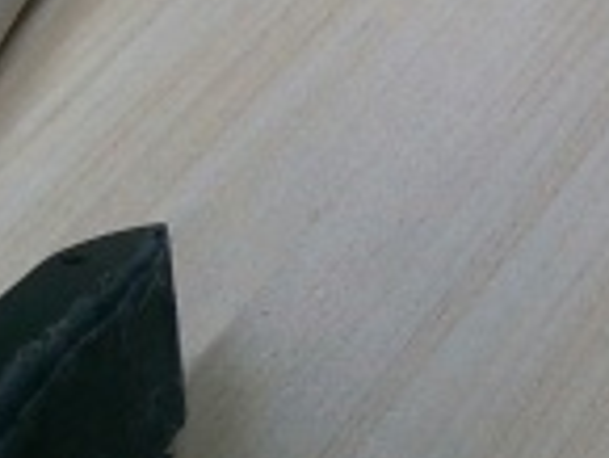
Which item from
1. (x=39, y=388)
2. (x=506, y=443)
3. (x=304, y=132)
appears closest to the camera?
(x=39, y=388)

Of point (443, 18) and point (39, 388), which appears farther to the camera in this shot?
point (443, 18)

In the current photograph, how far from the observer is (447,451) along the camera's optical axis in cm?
10.0

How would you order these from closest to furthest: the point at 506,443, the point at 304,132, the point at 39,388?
the point at 39,388, the point at 506,443, the point at 304,132

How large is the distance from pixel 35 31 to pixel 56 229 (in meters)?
0.033

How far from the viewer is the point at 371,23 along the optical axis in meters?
0.128

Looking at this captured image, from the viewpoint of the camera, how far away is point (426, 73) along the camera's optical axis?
0.123 m

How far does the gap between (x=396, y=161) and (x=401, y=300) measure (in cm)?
1.9

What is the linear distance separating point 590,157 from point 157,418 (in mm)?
63

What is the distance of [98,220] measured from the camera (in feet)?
0.395

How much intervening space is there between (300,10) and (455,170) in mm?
35

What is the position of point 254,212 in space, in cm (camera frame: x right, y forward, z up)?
(-0.6, 11.7, 0.2)

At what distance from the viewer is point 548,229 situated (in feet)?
0.360

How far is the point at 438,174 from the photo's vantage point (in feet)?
0.379

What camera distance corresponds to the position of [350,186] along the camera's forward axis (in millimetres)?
117

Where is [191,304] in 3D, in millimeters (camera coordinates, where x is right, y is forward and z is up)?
(-13, 113, -9)

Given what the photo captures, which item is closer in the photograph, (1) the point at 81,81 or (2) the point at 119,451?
(2) the point at 119,451

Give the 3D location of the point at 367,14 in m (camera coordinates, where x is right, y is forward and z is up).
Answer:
(0.009, 0.129, 0.030)

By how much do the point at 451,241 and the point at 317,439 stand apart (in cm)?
2.9

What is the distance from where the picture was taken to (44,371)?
0.223 feet

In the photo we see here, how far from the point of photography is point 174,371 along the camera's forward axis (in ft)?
0.292

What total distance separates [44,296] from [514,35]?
0.249 ft
